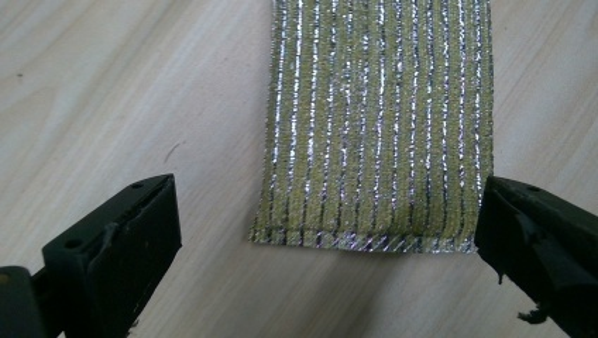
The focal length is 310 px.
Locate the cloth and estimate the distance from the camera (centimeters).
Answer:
[377, 127], 12.8 centimeters

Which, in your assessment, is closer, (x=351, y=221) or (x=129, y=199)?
(x=129, y=199)

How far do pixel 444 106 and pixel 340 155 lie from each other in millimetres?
50

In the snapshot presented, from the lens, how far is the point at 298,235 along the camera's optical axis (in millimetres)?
122

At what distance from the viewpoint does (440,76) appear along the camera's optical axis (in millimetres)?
131

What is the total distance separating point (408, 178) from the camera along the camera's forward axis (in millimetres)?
125

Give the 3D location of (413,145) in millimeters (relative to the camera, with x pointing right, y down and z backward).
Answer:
(48, -10, -127)

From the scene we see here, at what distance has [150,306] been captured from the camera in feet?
0.399

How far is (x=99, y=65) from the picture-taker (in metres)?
0.131

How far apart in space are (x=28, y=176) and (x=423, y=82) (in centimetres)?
17.1

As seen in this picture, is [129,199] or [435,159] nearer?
[129,199]

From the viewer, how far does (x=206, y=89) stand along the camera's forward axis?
131 millimetres

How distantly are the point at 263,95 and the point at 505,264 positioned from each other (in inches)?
4.05

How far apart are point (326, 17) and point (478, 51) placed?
0.068 m

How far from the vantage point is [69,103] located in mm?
130

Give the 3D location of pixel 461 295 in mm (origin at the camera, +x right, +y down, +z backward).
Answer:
(65, 51, -122)

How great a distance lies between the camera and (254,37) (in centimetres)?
13.4
